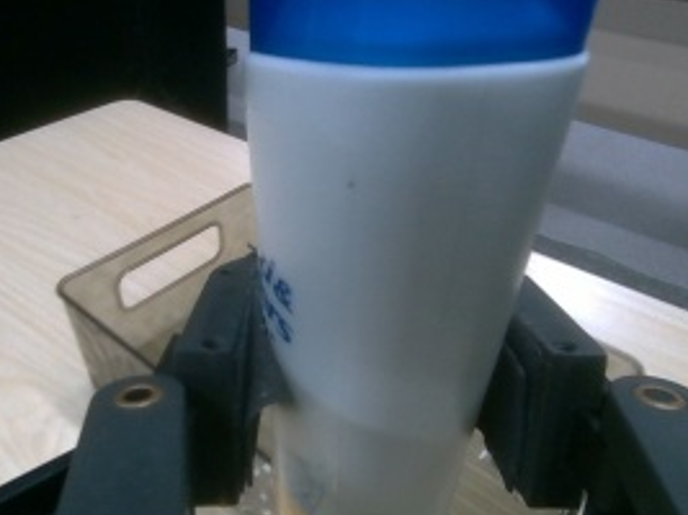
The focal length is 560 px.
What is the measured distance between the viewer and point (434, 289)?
0.208 feet

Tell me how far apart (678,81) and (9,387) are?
1.528 metres

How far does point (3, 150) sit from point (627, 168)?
81.63 inches

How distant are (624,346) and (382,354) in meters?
0.380

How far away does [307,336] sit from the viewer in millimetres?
70

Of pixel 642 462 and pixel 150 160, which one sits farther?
pixel 150 160

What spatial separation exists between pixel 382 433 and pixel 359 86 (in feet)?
0.150

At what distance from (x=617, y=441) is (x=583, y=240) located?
1788mm

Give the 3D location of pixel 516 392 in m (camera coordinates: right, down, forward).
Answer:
(0.024, 0.019, 0.079)

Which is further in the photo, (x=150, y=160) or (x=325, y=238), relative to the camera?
(x=150, y=160)

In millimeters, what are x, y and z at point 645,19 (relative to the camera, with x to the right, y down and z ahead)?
(700, -556, 1345)

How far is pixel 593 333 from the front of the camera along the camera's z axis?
40.4cm

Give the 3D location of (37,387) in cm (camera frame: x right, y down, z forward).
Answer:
(-18.7, 7.9, 32.8)

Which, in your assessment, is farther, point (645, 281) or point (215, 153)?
point (645, 281)

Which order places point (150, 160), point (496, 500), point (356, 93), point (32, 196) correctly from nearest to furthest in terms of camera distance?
point (356, 93) → point (496, 500) → point (32, 196) → point (150, 160)

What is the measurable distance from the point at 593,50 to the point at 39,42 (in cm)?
127.0

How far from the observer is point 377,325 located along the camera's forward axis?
0.066 m

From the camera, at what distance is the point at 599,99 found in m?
1.484

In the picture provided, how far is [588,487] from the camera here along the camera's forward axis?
0.075 meters

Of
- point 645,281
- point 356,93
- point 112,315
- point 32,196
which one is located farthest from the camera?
point 645,281

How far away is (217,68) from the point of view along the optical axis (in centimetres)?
152.6

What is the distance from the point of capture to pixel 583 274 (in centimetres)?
45.6

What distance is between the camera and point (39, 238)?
1.467 feet
